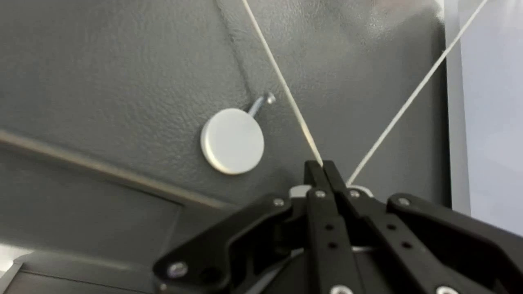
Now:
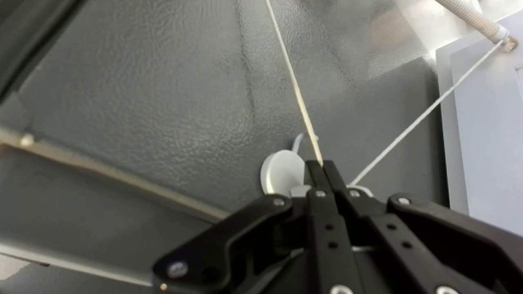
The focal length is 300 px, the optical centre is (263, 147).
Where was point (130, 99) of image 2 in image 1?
[27, 51]
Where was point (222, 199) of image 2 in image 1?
[150, 165]
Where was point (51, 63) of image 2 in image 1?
out of view
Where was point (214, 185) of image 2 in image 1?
[140, 149]
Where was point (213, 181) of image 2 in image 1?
[138, 145]
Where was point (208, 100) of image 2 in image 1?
[134, 53]
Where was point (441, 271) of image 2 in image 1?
on the gripper
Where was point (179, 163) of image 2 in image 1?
[94, 124]
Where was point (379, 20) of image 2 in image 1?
out of view
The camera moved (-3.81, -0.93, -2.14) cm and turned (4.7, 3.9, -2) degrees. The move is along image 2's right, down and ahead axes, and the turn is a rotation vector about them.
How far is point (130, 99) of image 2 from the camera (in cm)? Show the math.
Match in image 1: (27, 51)
Lens distortion: small
Corrected for the turn = (27, 51) rotated by (-4.7, -3.9, 2) degrees = (2, 64)
Parallax in x = 2 - 130 = -128 px
Pixels from centre = 2 - 263 = -261 px
Depth = (focal length * move right - pixels from centre * move ahead) / parallax = (300 * (-3.81) - (-261) * (-2.14)) / (-128) = (-1143 - 558.54) / (-128) = -1701.54 / (-128) = 13.3 cm
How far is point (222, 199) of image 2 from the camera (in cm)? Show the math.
Match in image 1: (150, 165)
Lens distortion: small
Corrected for the turn = (150, 165) rotated by (-4.7, -3.9, 2) degrees = (124, 186)
Parallax in x = 124 - 222 = -98 px
Pixels from centre = 124 - 263 = -139 px
Depth = (focal length * move right - pixels from centre * move ahead) / parallax = (300 * (-3.81) - (-139) * (-2.14)) / (-98) = (-1143 - 297.46) / (-98) = -1440.46 / (-98) = 14.7 cm
